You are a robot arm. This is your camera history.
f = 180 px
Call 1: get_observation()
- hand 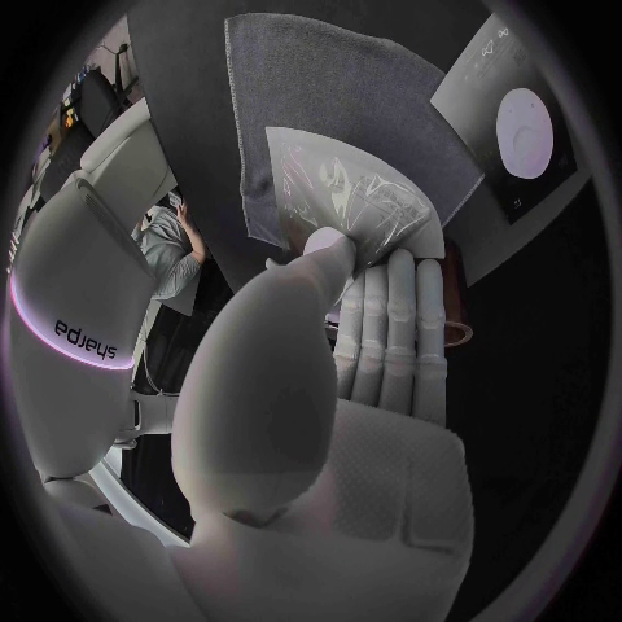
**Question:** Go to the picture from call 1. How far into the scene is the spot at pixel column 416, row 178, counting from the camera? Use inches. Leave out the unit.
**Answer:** 6.3

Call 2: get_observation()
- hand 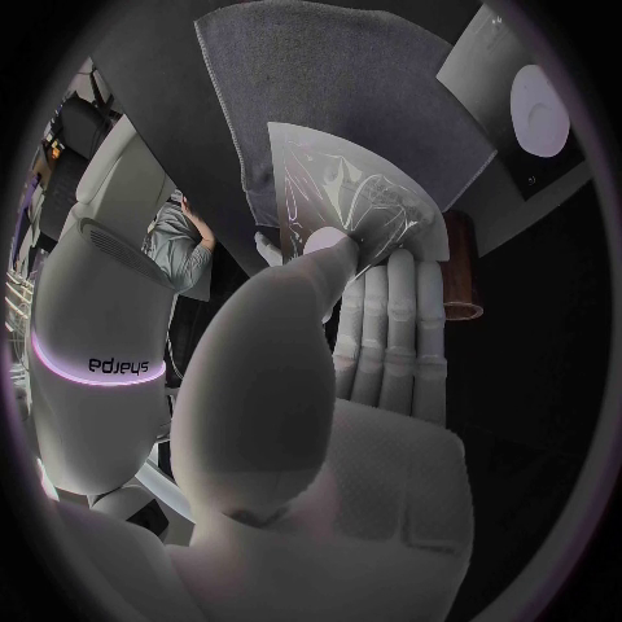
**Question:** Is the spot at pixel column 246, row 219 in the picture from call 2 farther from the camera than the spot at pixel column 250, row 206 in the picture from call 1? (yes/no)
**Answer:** yes

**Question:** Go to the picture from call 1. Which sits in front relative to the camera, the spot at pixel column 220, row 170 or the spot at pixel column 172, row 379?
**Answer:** spot at pixel column 220, row 170

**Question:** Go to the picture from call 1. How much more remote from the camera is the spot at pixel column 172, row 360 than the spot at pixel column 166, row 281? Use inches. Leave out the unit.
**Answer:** 15.3

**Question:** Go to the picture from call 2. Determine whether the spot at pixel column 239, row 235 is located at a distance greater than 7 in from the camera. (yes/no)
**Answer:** yes

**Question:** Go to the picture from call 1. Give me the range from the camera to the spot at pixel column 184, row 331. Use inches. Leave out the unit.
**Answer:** 51.8

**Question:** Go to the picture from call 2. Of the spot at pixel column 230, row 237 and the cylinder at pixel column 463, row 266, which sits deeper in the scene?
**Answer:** spot at pixel column 230, row 237

